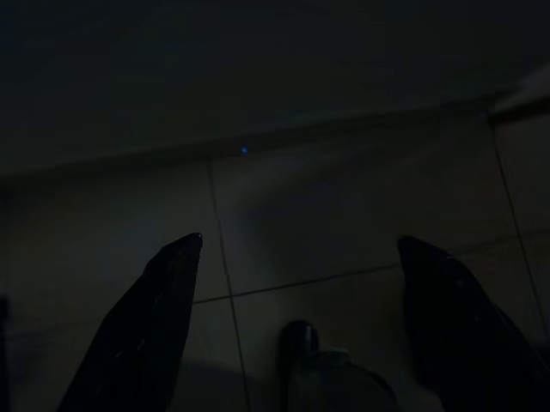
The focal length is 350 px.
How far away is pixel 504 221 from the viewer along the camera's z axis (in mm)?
653

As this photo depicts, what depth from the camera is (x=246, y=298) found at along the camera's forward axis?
0.621m

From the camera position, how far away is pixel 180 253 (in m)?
0.092

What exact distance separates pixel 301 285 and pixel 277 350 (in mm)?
123

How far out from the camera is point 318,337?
61.8 cm

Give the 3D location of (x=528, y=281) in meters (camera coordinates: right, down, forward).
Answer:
(0.477, 0.139, 0.640)

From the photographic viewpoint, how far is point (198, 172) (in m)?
0.652

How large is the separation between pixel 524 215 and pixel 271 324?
52.5 centimetres

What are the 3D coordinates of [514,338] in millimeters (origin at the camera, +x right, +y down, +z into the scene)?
(47, 26, 67)

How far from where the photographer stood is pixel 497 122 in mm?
680

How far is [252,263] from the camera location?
2.063 feet

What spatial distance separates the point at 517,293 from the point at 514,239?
0.101 m

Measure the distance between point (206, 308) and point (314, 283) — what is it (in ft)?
0.655

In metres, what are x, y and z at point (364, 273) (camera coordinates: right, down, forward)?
(0.165, 0.122, 0.633)

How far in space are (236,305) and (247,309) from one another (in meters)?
0.021

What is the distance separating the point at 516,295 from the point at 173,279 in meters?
0.745

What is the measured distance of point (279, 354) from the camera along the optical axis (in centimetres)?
61.7

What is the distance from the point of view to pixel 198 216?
63.9 centimetres
